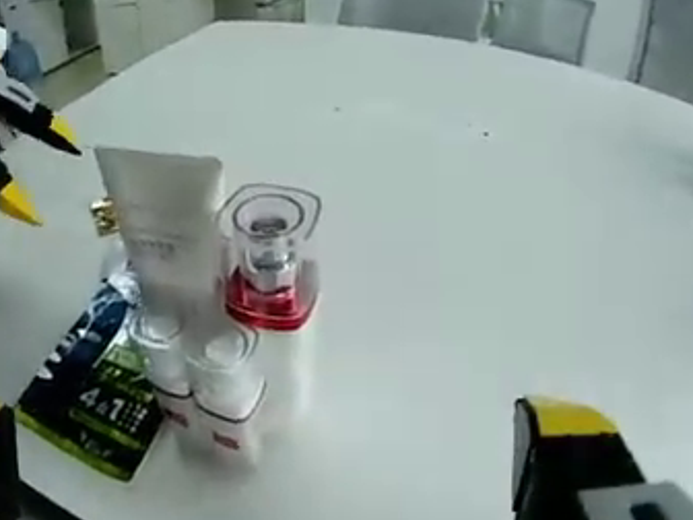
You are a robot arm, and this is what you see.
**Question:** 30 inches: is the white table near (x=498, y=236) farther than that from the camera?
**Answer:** No

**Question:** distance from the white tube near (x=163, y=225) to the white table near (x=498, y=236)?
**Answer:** 14 inches

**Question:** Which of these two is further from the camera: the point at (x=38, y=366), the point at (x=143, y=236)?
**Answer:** The point at (x=38, y=366)

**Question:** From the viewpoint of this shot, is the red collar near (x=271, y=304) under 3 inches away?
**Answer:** No

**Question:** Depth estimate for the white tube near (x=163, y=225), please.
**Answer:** 7 inches

